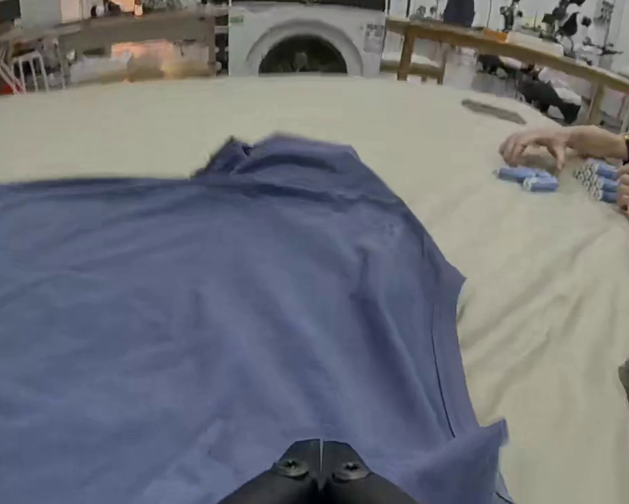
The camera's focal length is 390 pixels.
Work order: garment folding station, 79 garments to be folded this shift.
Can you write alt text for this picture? A blue garment lies spread on a pale cloth in front of a black gripper, while someone's hands handle small items off to the right.
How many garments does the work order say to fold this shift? The work order says to fold 79 garments.
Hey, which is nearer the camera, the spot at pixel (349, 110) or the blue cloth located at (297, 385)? The blue cloth located at (297, 385).
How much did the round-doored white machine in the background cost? I can't tell its price from the photo.
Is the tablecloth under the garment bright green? No, it's beige.
